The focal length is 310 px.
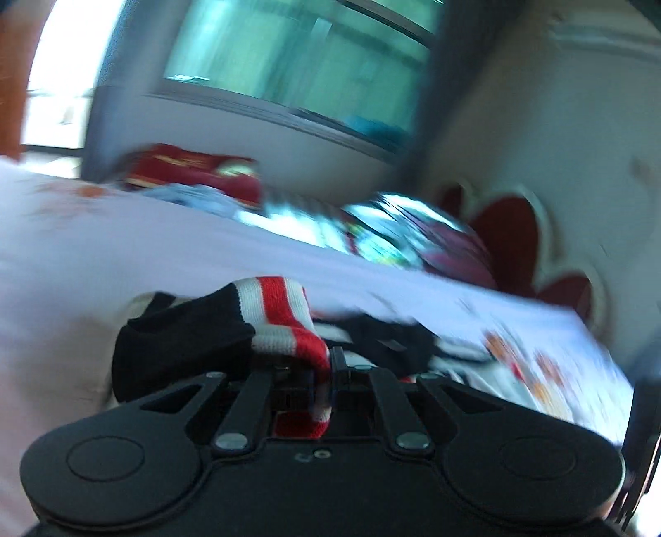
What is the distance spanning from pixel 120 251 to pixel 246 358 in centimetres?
29.9

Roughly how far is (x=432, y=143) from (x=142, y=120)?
1.798m

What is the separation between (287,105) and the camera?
65.47 inches

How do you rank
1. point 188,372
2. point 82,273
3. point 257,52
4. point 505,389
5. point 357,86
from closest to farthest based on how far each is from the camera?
1. point 188,372
2. point 82,273
3. point 505,389
4. point 257,52
5. point 357,86

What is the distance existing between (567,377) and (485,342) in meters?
0.256

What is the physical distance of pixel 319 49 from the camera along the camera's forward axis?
1544mm

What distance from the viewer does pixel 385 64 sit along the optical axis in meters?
1.719

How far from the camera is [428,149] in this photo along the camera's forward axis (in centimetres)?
179.0

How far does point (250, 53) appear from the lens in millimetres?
1509

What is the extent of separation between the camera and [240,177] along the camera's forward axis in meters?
1.355

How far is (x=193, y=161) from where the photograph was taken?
1380 millimetres

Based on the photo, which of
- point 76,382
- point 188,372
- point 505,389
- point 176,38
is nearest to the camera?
point 188,372

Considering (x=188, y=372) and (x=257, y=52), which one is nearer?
(x=188, y=372)

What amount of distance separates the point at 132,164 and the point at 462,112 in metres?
2.023

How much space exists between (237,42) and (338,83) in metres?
0.730

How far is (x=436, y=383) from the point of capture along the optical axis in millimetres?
87

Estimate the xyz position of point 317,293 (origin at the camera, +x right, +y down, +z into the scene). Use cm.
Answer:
(-0.6, 1.8, 41.3)

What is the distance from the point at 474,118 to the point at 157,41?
2.085 meters

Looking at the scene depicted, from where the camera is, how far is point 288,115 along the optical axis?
5.353ft

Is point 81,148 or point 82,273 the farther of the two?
point 81,148

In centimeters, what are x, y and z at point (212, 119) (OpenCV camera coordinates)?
(-62.4, -91.2, 149.0)

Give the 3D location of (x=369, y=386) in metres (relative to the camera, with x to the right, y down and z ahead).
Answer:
(0.015, 0.034, 0.093)

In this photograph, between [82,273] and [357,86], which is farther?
[357,86]
